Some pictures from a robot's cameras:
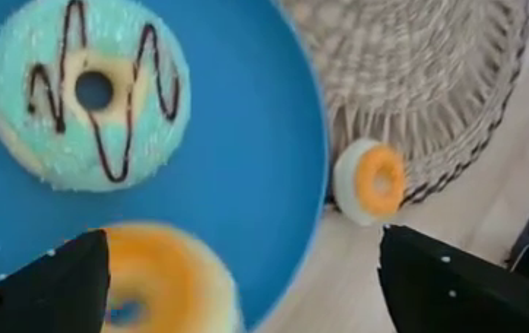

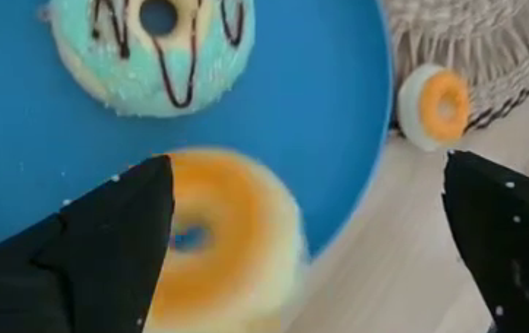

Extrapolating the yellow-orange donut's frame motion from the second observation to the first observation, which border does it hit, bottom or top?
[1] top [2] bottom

2

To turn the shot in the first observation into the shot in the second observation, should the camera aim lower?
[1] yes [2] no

1

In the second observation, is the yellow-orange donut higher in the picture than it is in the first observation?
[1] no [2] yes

2

